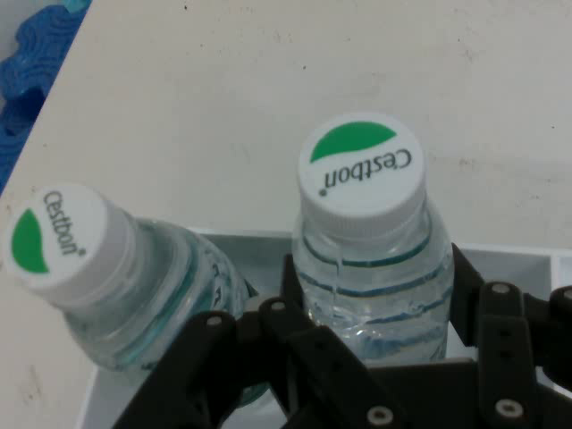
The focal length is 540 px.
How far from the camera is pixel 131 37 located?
1.549ft

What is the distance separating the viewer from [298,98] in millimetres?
401

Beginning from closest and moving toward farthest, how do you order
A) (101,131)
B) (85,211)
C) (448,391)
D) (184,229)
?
1. (448,391)
2. (85,211)
3. (184,229)
4. (101,131)

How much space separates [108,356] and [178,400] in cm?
8.2

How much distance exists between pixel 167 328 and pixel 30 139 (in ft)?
1.080

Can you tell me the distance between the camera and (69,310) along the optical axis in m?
0.161

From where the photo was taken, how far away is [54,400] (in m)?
0.338

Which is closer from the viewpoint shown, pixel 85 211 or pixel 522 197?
pixel 85 211

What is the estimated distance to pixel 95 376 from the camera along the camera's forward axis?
0.835ft

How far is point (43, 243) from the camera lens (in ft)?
0.490

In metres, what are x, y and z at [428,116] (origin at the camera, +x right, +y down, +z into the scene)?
(0.096, -0.066, 0.367)

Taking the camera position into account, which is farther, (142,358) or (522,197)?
(522,197)

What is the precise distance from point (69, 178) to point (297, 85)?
18.7 cm

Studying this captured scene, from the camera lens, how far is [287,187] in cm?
36.9

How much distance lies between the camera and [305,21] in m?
0.434

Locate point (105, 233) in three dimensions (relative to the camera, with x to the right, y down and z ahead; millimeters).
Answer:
(-50, 5, 149)

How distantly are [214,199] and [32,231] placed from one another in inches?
8.94
